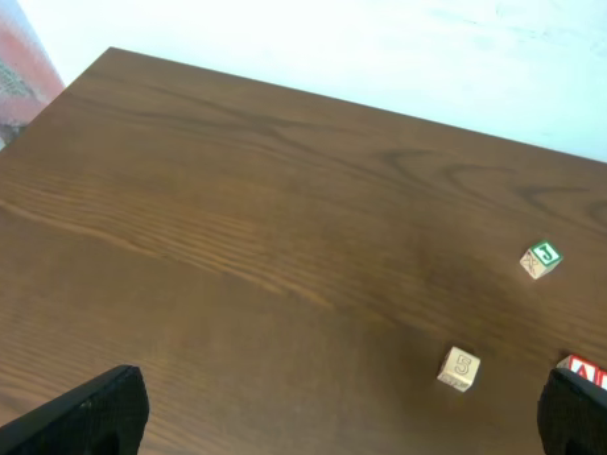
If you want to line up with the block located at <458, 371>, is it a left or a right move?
Looks like right.
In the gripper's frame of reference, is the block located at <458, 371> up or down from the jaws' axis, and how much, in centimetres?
It's 23.3 centimeters down in the gripper's frame.
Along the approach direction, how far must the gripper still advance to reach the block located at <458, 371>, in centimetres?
25.2 centimeters in the pointing direction.
